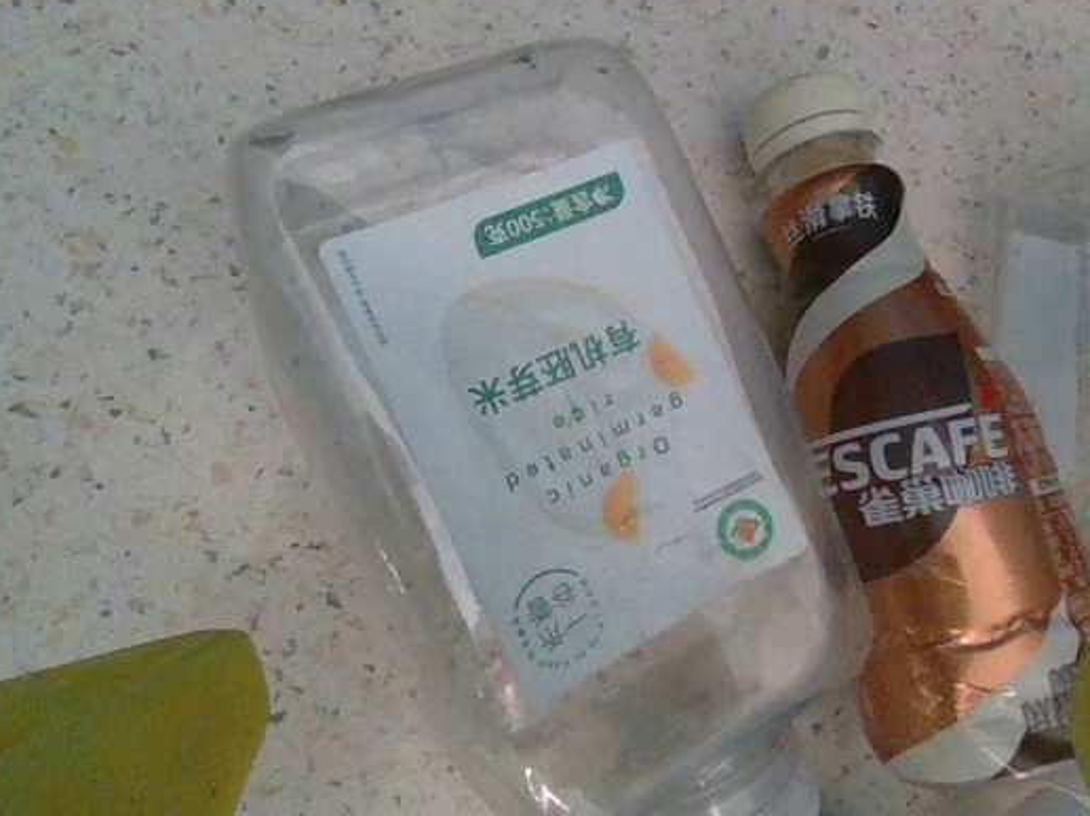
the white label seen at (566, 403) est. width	2.3 in
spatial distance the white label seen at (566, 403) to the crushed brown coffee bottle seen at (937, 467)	3.1 in
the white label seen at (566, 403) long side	3.4 in
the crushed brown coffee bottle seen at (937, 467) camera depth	6.7 in
